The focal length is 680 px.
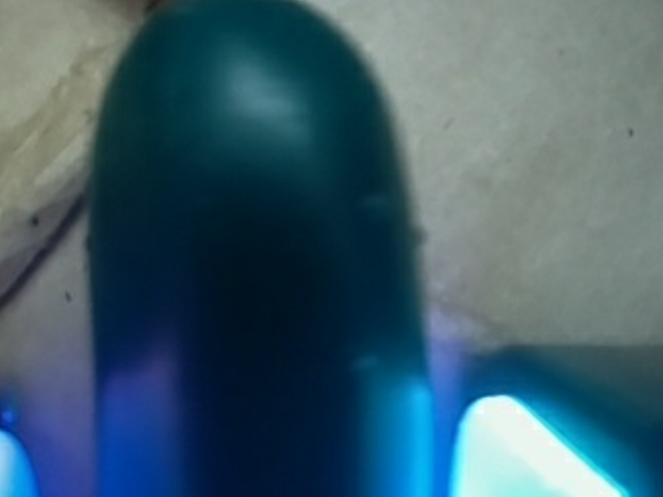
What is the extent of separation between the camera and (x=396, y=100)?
0.066m

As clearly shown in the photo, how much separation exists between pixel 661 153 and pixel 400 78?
0.087ft

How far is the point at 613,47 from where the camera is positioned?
68 mm

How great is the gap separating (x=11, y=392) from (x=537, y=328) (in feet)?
0.164

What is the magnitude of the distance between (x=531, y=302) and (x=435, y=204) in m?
0.013

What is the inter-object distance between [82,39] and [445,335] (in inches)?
1.75

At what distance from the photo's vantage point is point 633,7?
0.225ft

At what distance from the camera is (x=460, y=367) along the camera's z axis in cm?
6.7

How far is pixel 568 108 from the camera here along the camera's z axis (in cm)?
6.8

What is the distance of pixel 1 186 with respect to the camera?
0.191 feet

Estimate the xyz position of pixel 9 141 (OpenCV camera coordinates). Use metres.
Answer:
(-0.030, -0.010, 0.059)

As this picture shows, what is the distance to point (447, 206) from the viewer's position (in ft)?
0.219

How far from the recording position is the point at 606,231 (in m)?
0.069

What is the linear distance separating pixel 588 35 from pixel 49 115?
53 millimetres

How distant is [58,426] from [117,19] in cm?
3.9

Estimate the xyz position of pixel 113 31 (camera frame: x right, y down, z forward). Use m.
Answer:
(-0.020, -0.020, 0.060)

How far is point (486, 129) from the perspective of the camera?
0.220 ft

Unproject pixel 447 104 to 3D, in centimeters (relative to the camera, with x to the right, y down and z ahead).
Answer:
(1.1, -1.4, 6.6)
